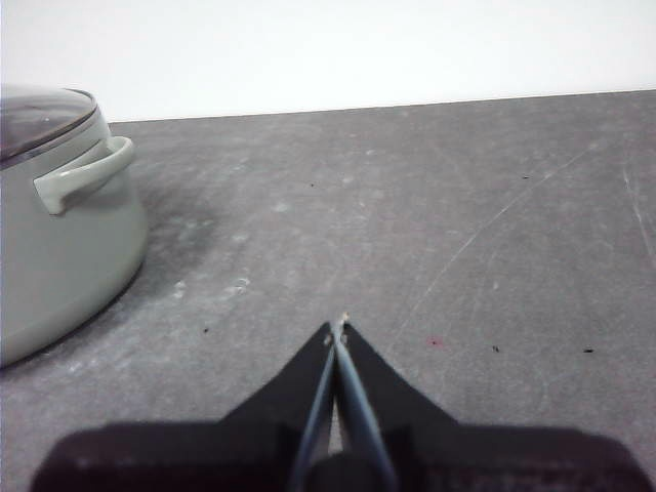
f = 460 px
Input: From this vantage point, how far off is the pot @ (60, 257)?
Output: Roughly 12 in.
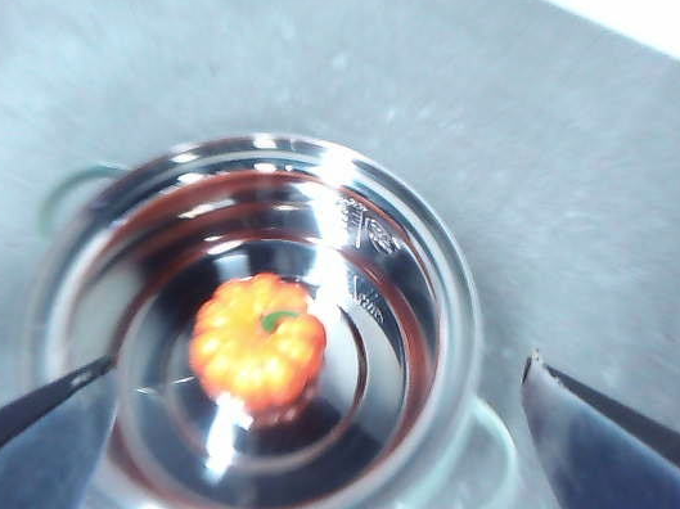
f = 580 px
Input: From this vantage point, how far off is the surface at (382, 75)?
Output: Roughly 22 in.
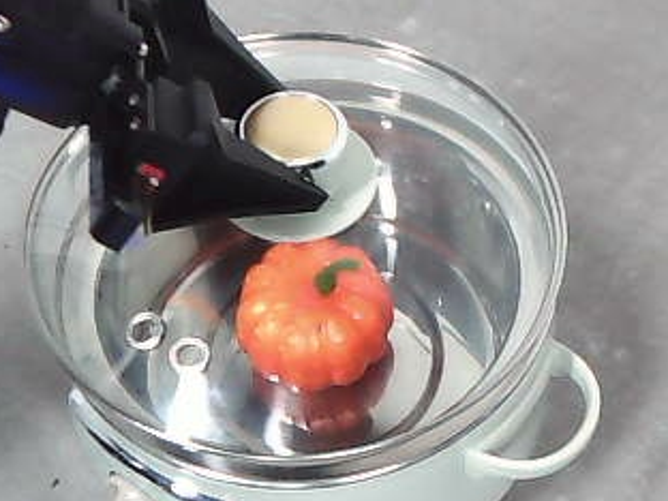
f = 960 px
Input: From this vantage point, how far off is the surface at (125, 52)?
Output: Roughly 15 in.
